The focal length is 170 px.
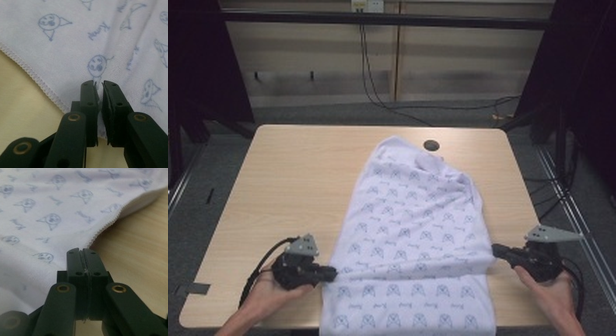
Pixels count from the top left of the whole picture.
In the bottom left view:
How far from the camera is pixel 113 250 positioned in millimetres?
177

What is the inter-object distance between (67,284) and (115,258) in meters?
0.104

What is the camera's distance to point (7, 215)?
213 millimetres

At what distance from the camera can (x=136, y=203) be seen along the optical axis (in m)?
0.201

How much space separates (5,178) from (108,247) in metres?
0.211

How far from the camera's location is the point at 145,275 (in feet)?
0.514

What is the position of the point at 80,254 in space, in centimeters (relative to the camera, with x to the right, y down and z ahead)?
(-0.3, 0.2, 11.0)

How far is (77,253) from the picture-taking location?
0.346 ft

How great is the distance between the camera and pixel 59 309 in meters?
0.059

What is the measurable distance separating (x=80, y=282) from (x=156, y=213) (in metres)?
0.161

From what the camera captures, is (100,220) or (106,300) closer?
(106,300)

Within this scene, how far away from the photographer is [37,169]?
259mm

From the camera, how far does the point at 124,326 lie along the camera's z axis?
0.057 m

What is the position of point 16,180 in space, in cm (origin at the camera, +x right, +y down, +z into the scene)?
(-10.8, -11.5, 25.2)

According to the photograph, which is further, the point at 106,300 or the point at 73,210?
the point at 73,210

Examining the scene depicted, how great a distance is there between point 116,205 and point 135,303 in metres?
0.160

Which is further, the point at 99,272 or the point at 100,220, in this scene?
the point at 100,220
